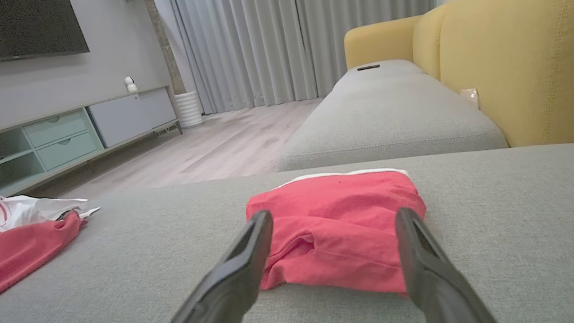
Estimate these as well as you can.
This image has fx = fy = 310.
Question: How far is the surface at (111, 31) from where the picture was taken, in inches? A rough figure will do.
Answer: 127 inches

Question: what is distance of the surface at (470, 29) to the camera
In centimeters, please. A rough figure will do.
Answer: 97 centimeters

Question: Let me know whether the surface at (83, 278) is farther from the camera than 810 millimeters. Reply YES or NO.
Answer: NO

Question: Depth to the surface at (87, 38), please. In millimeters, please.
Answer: 2969 millimeters

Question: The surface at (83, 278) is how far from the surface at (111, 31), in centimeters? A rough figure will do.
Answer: 348 centimeters

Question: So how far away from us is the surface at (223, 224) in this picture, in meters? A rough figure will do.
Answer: 0.38 meters

